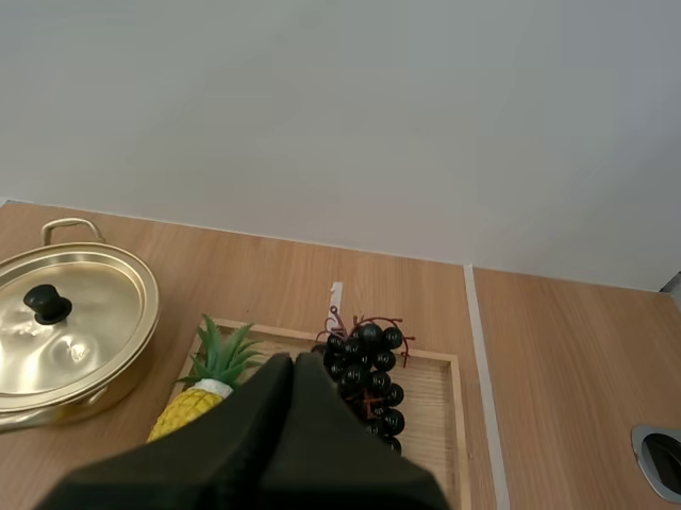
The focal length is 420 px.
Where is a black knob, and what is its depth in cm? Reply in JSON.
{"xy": [44, 300], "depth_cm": 32.4}
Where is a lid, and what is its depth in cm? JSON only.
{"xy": [79, 302], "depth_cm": 35.5}
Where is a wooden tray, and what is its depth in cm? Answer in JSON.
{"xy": [433, 436], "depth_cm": 37.1}
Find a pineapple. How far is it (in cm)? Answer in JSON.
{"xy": [216, 372], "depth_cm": 34.2}
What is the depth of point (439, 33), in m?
0.337
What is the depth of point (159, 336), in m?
0.424
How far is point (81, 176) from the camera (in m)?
0.496
